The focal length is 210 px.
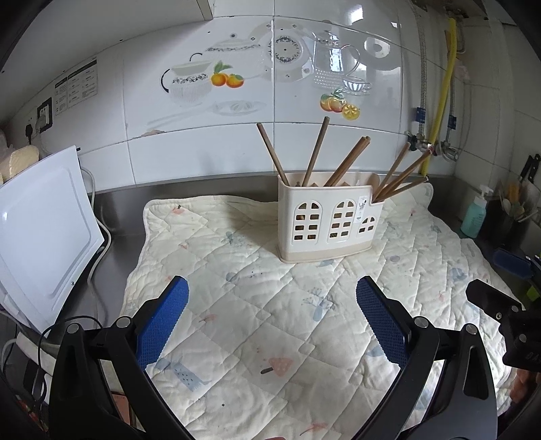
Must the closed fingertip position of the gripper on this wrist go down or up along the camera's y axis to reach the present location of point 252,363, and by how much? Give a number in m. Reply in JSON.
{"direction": "down", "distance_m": 0.135}

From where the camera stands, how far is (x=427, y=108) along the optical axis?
407 mm

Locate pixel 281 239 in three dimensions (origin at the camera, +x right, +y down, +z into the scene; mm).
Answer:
(16, 36, 354)

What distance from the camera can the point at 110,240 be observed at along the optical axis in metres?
0.406

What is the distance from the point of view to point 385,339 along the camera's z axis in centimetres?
7.0

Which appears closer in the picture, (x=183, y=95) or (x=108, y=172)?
(x=183, y=95)

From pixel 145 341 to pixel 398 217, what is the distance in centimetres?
59.0

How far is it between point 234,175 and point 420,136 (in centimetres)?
48.3

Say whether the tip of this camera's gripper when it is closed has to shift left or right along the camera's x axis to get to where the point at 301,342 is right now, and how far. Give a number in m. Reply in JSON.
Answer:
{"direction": "right", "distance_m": 0.037}

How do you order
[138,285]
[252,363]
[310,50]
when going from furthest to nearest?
[310,50] → [138,285] → [252,363]

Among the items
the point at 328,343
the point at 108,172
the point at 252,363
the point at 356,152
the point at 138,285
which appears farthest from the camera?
the point at 108,172

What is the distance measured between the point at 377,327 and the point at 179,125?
45.0 cm

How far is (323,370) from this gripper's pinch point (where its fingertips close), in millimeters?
167

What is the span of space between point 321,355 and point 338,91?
1.586 feet

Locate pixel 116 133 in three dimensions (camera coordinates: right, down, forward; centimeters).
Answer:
(-35.2, -19.2, 34.3)

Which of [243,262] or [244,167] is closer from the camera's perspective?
[243,262]

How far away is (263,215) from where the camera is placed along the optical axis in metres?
0.450

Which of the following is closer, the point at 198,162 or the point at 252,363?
the point at 252,363

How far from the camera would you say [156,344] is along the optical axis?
0.067 metres

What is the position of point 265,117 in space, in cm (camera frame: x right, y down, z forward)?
(-1.3, -20.8, 39.3)

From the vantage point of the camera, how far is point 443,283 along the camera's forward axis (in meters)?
0.282

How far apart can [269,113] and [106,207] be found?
0.458 m

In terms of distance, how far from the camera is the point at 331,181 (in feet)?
0.952

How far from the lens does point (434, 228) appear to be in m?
0.444

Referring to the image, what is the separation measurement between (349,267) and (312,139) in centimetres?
27.7

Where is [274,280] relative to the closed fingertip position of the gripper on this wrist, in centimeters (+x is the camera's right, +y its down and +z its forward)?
(0.4, 6.3, 19.3)

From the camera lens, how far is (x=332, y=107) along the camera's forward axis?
0.397 meters
